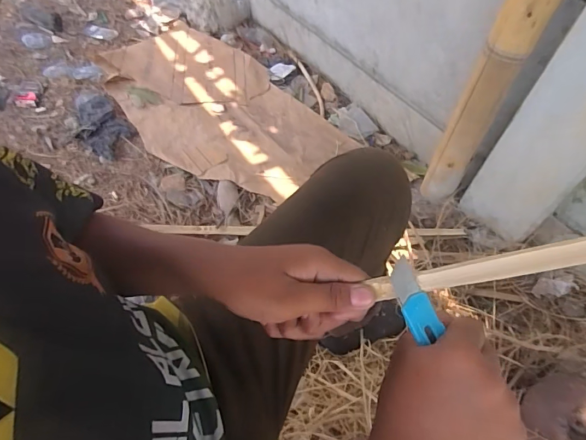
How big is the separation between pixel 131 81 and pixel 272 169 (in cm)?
60.7

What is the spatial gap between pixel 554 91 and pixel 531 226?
0.33 m

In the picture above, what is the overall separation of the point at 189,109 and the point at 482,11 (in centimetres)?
87.1

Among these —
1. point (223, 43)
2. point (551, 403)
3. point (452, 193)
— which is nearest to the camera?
point (551, 403)

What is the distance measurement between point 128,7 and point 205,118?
2.545 feet

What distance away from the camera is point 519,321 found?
3.071ft

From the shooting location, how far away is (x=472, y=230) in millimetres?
1049

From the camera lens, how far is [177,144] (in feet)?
3.93

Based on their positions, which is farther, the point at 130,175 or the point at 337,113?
the point at 337,113

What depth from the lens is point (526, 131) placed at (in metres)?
0.90

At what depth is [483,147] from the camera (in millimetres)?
1037

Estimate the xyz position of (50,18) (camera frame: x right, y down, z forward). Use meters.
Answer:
(-0.887, -0.733, 1.453)

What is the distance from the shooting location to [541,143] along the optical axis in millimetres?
879

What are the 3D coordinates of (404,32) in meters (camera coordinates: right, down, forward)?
(0.297, -0.502, 1.078)

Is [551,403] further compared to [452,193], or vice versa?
[452,193]

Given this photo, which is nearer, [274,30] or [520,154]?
[520,154]

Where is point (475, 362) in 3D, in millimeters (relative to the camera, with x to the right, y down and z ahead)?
(120, 94, 266)

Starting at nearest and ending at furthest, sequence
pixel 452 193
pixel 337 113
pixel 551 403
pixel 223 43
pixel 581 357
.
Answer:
pixel 551 403
pixel 581 357
pixel 452 193
pixel 337 113
pixel 223 43

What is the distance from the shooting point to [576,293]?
0.95 meters

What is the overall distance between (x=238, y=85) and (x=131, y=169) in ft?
1.65

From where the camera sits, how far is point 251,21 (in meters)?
1.64

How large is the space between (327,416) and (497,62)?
2.475 feet

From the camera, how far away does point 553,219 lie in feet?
3.20
